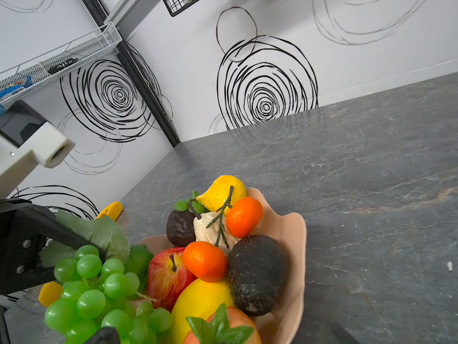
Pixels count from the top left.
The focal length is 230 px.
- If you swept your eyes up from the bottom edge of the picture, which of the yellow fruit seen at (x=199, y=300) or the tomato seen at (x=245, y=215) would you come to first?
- the yellow fruit
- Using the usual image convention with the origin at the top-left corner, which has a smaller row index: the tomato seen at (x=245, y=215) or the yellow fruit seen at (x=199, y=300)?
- the tomato
